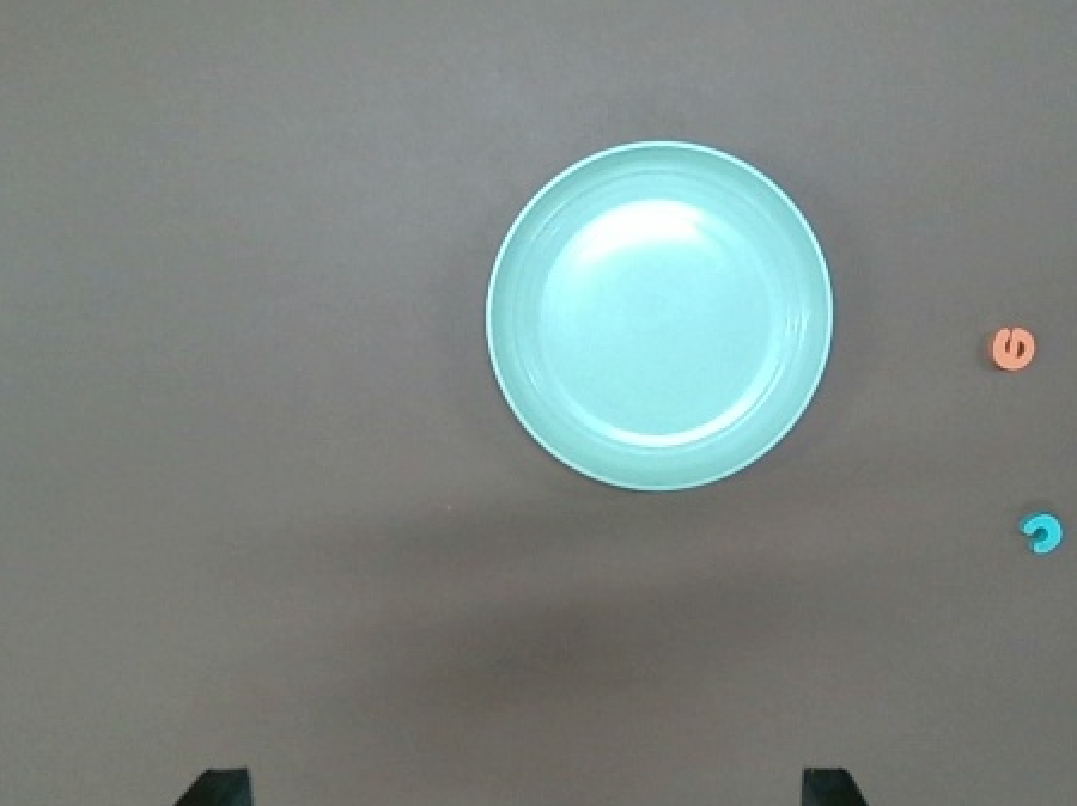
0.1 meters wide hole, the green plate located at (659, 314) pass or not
no

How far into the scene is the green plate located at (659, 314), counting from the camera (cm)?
around 54.5 centimeters

